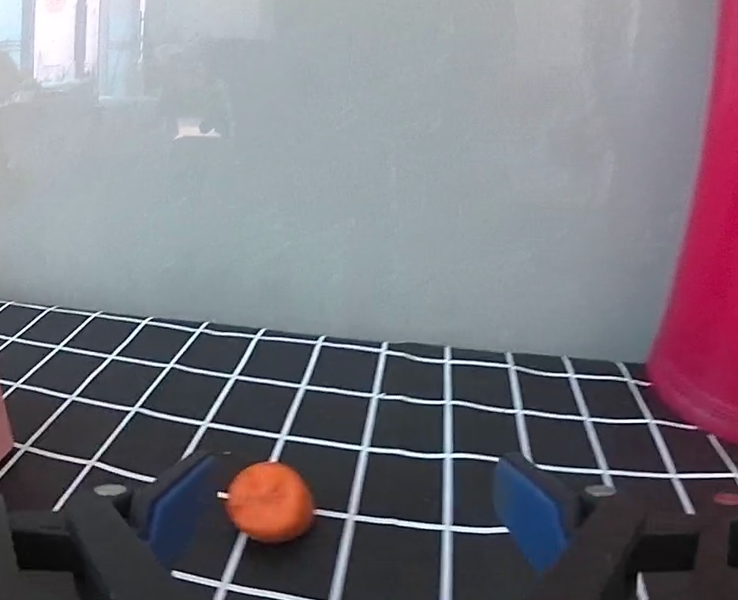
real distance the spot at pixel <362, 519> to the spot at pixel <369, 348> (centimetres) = 14.9
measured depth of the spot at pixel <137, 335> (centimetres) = 35.4
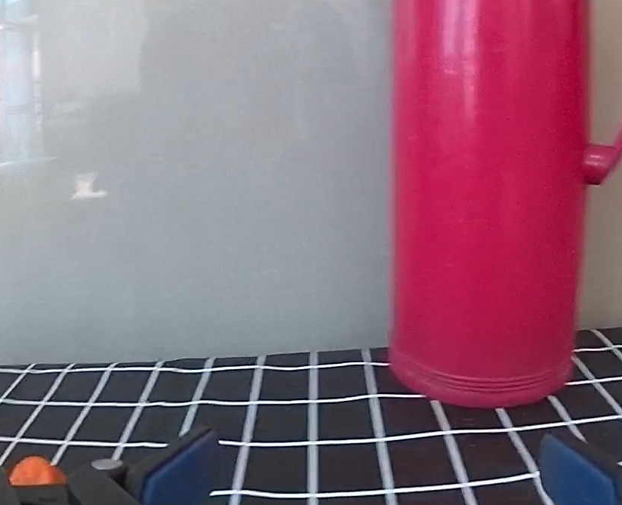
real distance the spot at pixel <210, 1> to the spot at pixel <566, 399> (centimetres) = 38.3
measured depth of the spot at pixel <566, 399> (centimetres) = 33.1
